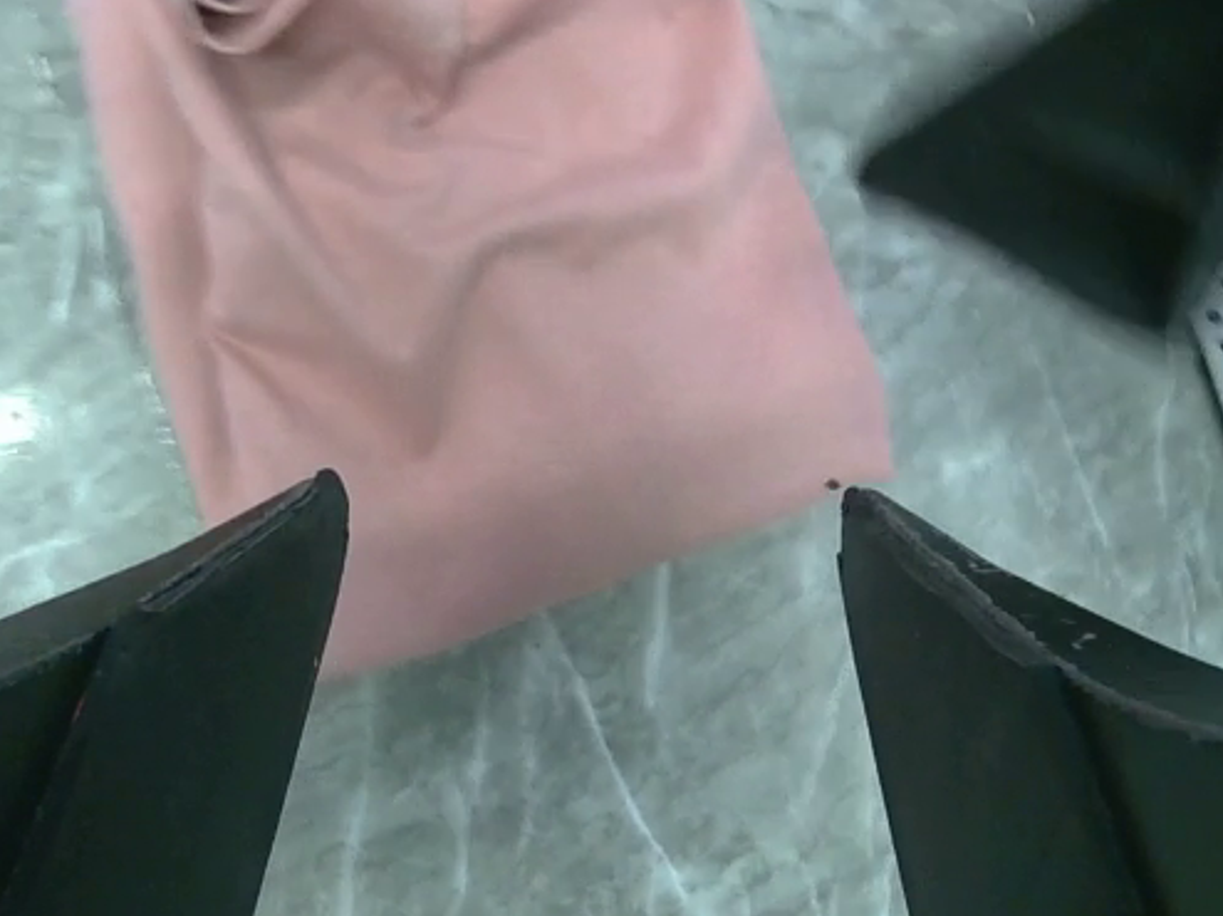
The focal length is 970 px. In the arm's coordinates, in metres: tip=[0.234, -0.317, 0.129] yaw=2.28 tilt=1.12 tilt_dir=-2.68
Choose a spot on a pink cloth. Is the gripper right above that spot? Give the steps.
Pink cloth: at (474, 236)
Going straight down, the gripper lands at: (410, 526)
Error right in the picture ≈ 0.007 m
Error up in the picture ≈ 0.073 m
Picture right, in the arm's axes = (cos(yaw), sin(yaw)) = (cos(2.28), sin(2.28)) = (-0.651, 0.759)
Picture up, in the arm's axes = (-sin(yaw), cos(yaw)) = (-0.759, -0.651)
Move = error right × picture right + error up × picture up = 0.007 × (-0.651, 0.759) + 0.073 × (-0.759, -0.651) = (-0.060, -0.042) m
Target = tip + move = (0.234, -0.317) + (-0.060, -0.042) = (0.174, -0.359) m
Distance to move = √((-0.060)² + (-0.042)²) = 0.073 m
Lined up (within 0.02 m)? 0.073 ≥ 0.02, so no
